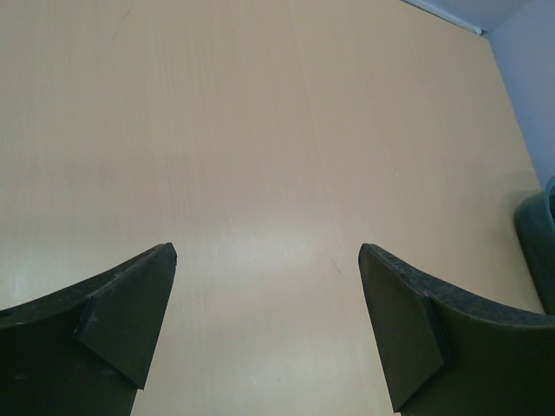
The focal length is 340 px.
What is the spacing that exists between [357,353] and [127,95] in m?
0.366

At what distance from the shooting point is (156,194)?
320 mm

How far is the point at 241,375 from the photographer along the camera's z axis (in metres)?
0.311

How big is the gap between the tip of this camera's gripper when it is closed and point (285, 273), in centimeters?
22.0

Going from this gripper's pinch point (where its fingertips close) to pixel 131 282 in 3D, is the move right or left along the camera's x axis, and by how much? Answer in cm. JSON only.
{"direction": "left", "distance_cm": 4.2}

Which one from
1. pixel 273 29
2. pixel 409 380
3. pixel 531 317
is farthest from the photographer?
pixel 273 29

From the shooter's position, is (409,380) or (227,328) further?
(227,328)

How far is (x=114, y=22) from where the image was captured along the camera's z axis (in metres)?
0.349

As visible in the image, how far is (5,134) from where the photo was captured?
0.897ft

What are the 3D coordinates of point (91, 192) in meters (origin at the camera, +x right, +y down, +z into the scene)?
(-0.164, -0.017, 0.292)

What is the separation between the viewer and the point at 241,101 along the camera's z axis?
39.9cm

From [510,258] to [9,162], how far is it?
0.713 m

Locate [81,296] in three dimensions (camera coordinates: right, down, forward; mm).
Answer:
(-52, 22, 87)

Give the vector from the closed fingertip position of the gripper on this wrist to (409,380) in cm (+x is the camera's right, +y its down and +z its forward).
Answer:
(4.3, 3.2, -5.3)

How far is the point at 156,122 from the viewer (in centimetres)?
34.0

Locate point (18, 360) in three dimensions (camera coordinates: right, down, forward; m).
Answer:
(-0.048, 0.027, 0.062)

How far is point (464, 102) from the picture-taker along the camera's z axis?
2.203ft

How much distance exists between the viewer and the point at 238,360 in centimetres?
31.4

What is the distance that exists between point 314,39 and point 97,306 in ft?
1.665

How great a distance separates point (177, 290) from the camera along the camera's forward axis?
0.999 feet

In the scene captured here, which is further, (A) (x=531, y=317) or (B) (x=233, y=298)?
(B) (x=233, y=298)

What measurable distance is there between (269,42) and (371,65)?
192mm

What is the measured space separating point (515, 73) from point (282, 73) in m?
0.663

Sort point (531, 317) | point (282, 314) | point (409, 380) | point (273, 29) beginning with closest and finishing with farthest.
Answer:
point (531, 317)
point (409, 380)
point (282, 314)
point (273, 29)

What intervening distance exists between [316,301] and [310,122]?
0.744 ft

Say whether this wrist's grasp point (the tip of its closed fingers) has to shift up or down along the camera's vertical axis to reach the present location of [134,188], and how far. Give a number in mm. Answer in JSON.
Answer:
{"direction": "up", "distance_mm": 39}
